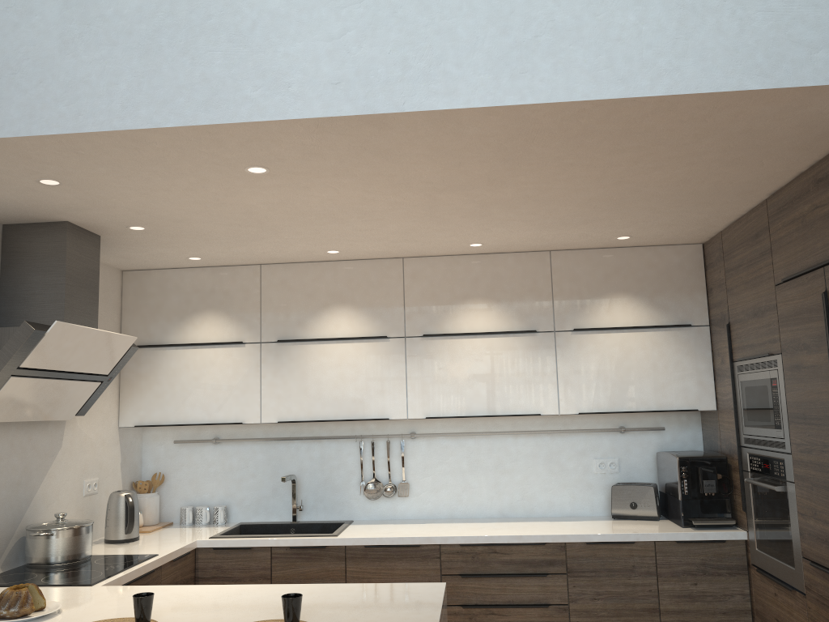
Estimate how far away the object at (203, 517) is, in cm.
439.3
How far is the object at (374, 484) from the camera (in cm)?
437.0
